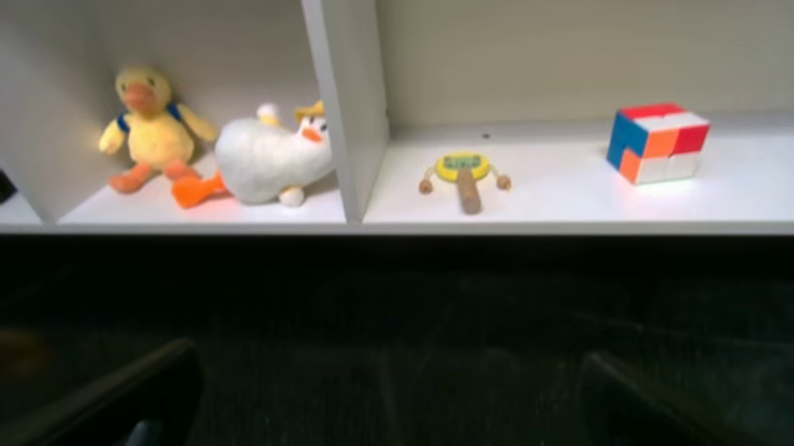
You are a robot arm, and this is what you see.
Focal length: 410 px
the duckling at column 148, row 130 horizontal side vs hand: Left
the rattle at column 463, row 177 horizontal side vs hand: Right
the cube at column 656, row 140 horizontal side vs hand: Right
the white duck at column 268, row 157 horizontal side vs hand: Left
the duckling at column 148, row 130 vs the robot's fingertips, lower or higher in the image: Higher
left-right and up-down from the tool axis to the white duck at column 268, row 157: 0.113 m to the left, 0.039 m down
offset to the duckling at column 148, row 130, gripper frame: 0.269 m to the left, 0.040 m down, 0.349 m forward
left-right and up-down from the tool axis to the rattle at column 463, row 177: 0.057 m to the right, 0.061 m down
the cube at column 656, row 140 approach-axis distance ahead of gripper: 0.248 m
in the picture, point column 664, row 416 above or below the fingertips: Below
